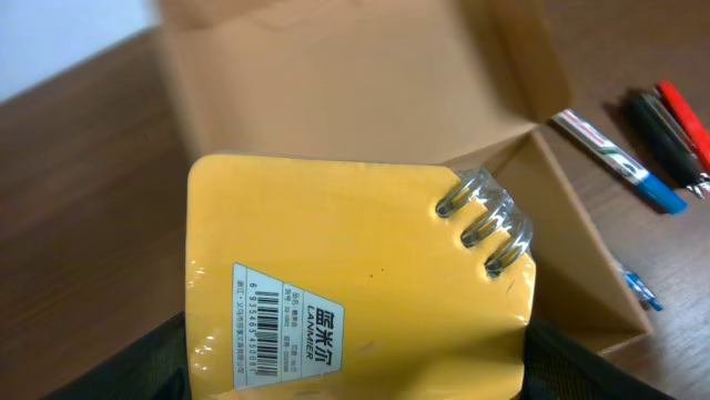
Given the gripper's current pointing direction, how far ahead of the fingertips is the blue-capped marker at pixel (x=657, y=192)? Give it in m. Something like 0.204 m.
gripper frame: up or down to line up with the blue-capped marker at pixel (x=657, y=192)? It's down.
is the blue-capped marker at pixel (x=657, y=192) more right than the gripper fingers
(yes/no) Yes
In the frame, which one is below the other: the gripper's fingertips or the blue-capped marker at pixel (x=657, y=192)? In the frame, the gripper's fingertips are below the blue-capped marker at pixel (x=657, y=192).
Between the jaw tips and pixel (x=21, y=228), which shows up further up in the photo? In the photo, pixel (x=21, y=228) appears further up.
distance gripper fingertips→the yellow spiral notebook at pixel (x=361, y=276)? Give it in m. It measures 0.024 m.
